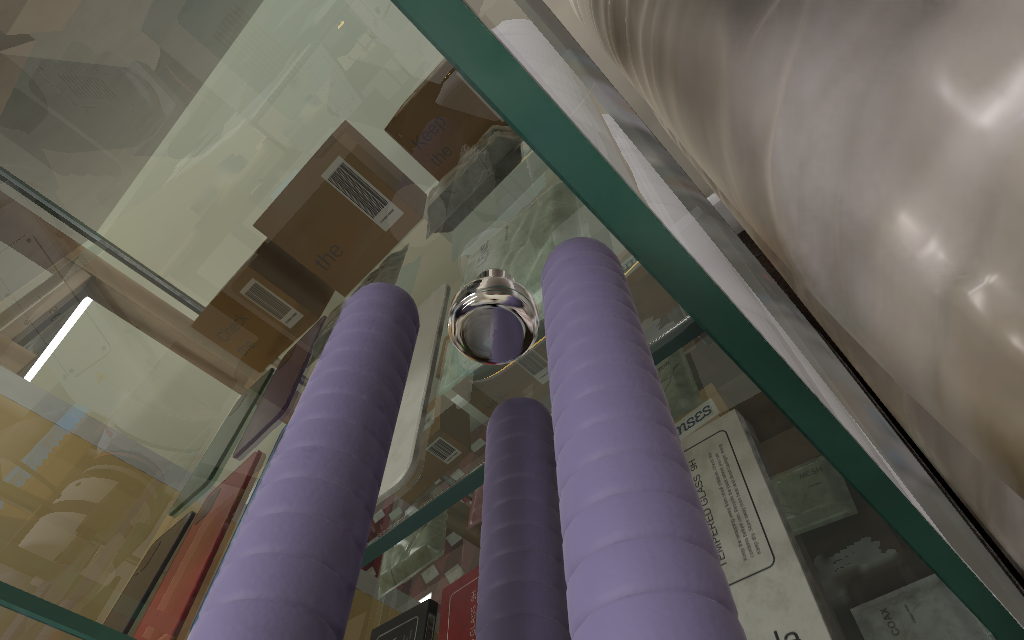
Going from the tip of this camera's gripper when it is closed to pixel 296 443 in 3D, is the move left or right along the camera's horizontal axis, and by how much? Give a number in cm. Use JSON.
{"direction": "left", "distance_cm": 2.8}

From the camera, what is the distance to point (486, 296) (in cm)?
13.5

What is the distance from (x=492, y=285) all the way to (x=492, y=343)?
0.55 inches

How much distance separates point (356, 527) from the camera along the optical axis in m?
0.080

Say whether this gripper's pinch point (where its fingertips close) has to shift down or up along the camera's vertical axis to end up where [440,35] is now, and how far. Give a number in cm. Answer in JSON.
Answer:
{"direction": "up", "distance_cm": 5.3}

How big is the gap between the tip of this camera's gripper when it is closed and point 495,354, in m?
0.007

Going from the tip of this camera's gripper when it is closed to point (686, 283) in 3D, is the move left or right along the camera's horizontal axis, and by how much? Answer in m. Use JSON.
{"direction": "right", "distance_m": 0.044}

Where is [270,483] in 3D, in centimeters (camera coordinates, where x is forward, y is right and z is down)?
(8.1, -3.3, 2.2)

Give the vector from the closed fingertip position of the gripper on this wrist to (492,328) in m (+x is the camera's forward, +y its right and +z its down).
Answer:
(-0.002, -0.001, 0.000)

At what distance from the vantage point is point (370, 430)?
94 mm

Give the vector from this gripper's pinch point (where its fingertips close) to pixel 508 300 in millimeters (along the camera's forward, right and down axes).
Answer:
(-5, 3, -6)

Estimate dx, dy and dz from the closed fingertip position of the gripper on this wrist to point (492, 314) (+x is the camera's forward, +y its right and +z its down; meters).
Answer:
(-0.004, -0.001, -0.003)

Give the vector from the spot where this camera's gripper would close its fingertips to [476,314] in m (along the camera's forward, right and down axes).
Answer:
(-0.004, -0.004, -0.003)

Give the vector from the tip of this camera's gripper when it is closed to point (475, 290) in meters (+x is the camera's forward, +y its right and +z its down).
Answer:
(-0.005, -0.004, -0.008)

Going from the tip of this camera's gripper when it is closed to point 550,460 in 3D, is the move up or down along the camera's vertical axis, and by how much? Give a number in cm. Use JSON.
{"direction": "down", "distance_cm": 2.9}

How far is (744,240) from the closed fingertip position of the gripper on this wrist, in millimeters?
1136

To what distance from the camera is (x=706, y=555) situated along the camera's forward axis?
60 mm

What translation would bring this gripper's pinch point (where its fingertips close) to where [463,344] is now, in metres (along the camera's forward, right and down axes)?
(0.000, -0.008, 0.004)
